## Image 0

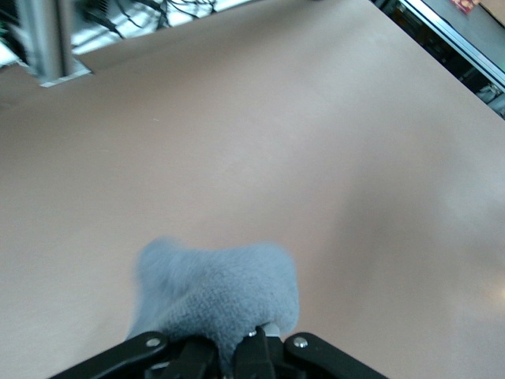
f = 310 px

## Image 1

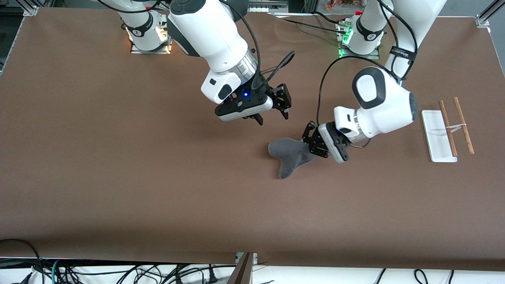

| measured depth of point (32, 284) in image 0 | 30.4 centimetres. |
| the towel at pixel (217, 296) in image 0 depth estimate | 12.3 centimetres. |
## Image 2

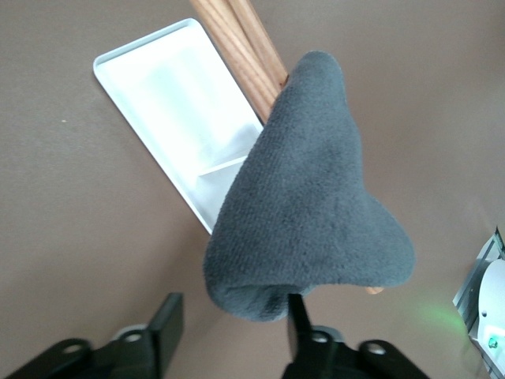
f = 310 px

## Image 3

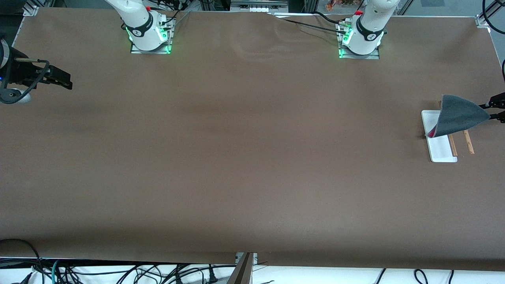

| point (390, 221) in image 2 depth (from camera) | 18.3 centimetres. |
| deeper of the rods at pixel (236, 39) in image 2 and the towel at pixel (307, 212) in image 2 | The rods. |
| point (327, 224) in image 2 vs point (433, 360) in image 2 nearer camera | Point (327, 224) in image 2. |
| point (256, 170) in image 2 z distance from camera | 14.4 centimetres. |
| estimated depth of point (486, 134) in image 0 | 104.6 centimetres. |
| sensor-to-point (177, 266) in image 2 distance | 25.9 centimetres. |
